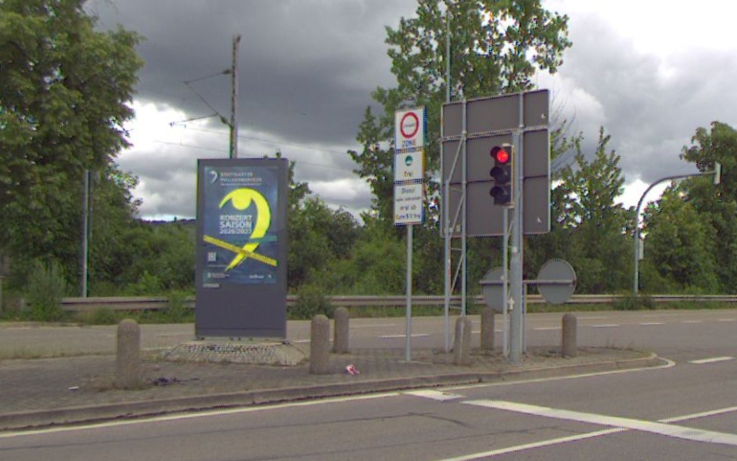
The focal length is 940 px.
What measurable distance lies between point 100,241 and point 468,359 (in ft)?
48.8

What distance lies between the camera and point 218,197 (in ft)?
47.6

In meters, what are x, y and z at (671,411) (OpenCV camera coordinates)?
(3.20, 1.83, 9.69)

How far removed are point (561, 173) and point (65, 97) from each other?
959 inches

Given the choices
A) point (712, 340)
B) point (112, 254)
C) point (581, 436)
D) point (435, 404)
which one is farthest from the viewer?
point (112, 254)

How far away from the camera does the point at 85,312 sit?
2328 centimetres

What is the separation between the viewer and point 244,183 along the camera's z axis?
14480mm

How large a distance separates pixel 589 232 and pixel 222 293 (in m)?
34.0

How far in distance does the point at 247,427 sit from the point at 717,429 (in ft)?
14.2

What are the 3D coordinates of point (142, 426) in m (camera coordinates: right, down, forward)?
(-2.02, 1.69, 8.50)

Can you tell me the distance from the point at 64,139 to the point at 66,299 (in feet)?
13.7

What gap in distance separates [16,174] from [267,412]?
1747 centimetres

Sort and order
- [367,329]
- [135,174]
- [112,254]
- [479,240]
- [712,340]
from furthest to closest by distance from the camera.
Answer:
1. [135,174]
2. [479,240]
3. [112,254]
4. [367,329]
5. [712,340]

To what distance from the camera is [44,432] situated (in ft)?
27.1

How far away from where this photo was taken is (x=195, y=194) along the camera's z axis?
14.6m

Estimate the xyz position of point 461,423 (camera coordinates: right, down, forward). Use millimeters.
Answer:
(894, 1753, 8812)

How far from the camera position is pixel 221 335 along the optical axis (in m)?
13.8

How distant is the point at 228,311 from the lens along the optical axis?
1436cm

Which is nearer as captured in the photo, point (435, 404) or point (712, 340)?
point (435, 404)

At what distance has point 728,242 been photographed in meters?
53.2

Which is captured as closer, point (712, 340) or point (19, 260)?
point (712, 340)

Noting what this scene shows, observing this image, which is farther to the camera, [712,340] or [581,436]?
[712,340]

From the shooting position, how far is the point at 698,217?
1963 inches
